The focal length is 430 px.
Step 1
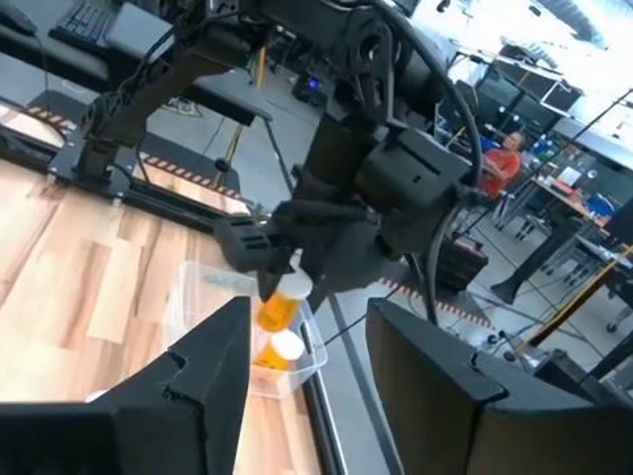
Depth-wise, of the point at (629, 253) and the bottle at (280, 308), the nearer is the bottle at (280, 308).
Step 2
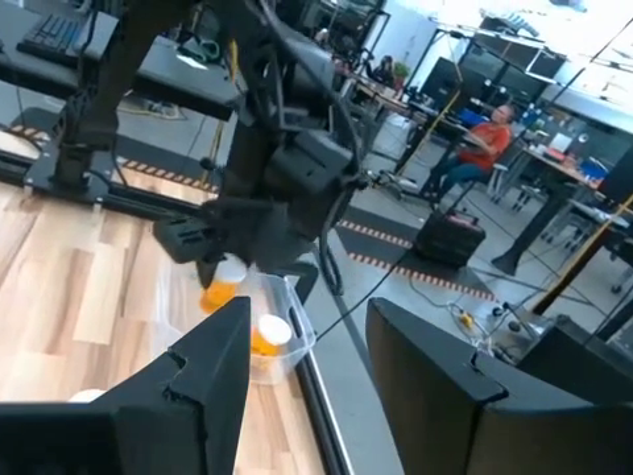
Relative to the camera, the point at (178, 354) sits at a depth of 0.07 metres.
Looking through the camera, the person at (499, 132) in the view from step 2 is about 4.64 metres away.
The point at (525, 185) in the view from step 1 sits 5.60 metres from the camera.
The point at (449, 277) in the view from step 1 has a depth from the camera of 3.78 metres.
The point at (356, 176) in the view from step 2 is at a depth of 0.37 metres.
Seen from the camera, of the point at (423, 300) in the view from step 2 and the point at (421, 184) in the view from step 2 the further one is the point at (421, 184) in the view from step 2.
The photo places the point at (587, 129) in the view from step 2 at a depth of 5.37 metres.
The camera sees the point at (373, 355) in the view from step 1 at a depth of 0.10 metres.
